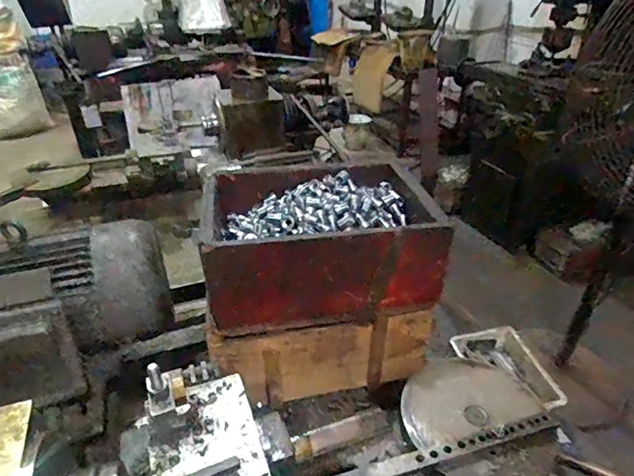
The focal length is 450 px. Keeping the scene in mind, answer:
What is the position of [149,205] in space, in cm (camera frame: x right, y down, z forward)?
(-49.0, -9.5, 132.7)

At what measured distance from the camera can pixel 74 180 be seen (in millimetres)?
1241

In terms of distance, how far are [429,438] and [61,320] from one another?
48.9 centimetres

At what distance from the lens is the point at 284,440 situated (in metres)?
0.548

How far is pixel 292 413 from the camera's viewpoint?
738 millimetres

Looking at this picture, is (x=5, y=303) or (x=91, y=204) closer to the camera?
(x=5, y=303)

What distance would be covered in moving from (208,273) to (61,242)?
0.226m

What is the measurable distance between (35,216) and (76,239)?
884 millimetres

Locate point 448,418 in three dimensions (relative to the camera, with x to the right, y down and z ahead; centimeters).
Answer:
(16.7, 23.0, 56.8)

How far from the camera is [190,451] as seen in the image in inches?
18.68

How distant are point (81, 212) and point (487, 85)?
7.536 feet

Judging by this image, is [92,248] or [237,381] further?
[92,248]

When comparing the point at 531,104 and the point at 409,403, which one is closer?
the point at 409,403

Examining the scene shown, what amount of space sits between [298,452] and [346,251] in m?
0.262

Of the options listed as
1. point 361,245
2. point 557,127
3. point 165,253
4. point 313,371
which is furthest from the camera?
point 557,127

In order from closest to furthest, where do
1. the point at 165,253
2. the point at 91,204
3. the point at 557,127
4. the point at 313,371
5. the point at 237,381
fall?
the point at 237,381
the point at 313,371
the point at 165,253
the point at 91,204
the point at 557,127

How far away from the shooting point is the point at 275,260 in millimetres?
609

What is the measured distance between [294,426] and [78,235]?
1.459ft

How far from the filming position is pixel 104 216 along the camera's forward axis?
1290 millimetres

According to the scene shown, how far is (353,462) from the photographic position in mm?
565

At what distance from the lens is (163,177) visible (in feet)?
3.844

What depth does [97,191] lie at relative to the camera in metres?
1.265

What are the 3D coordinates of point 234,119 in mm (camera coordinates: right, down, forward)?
(-232, -331, 1270)
